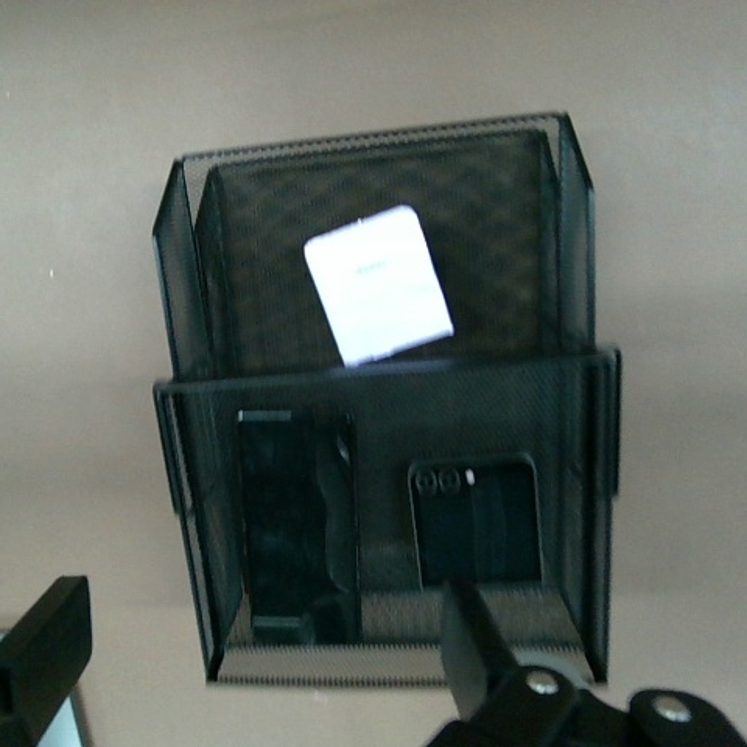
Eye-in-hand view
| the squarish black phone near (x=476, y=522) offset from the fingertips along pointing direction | 7.0 inches |
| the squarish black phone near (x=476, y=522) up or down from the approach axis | Down |
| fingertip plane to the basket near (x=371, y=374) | 6.8 inches |
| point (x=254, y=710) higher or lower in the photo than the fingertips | Lower |
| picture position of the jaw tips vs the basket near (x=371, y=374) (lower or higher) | Lower |
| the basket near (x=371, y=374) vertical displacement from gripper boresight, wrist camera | Up by 1.6 inches |
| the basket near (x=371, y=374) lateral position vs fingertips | Right by 1.8 inches |
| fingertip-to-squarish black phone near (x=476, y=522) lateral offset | Right by 4.3 inches |
